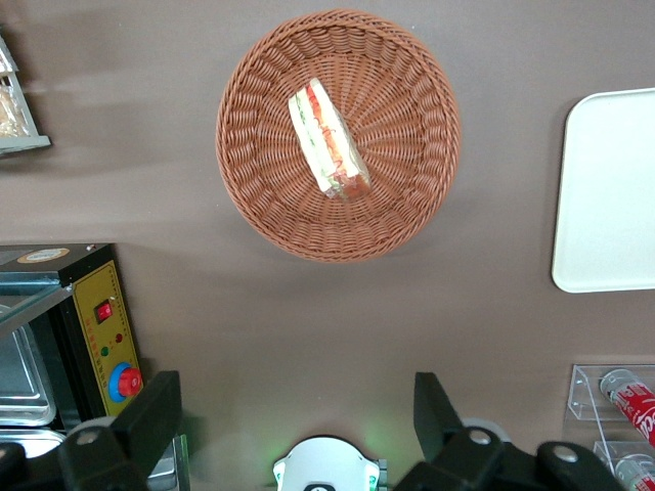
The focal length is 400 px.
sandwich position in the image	<328, 138>
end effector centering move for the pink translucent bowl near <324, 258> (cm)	Can't see any pink translucent bowl.
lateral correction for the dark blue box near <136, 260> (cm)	Not found.
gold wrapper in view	No.
